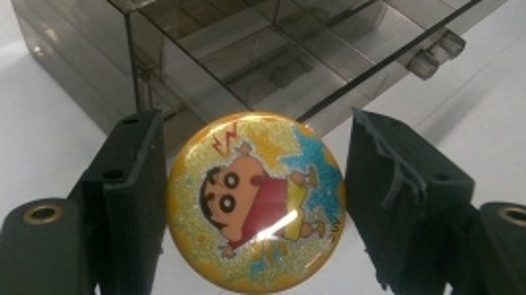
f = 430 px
The round cartoon badge located at (x=255, y=183) — how wide is it in reality? Report lengths in m. Answer in JSON.
=> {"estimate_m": 0.040}
How far off is the round cartoon badge located at (x=255, y=183) from whoever took this picture? Report lengths in m. Answer in JSON.
=> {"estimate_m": 0.094}
